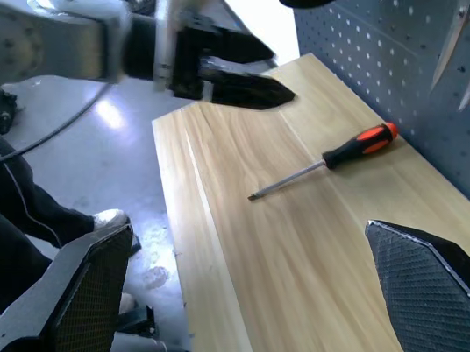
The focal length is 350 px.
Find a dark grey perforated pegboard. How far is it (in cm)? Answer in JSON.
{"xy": [381, 45], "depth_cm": 37.9}
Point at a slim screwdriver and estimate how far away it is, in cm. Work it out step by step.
Location: (372, 140)
Endpoints: (253, 200), (396, 128)
Size in the image = √((396 − 253)² + (200 − 128)²) = 160 px
True size ≈ 17.6 cm
Distance = focal length × true size ÷ size in the image = 350 × 17.6 ÷ 160 = 38.5 cm
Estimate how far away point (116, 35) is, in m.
0.27
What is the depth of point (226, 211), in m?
0.40
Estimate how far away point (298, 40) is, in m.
0.63
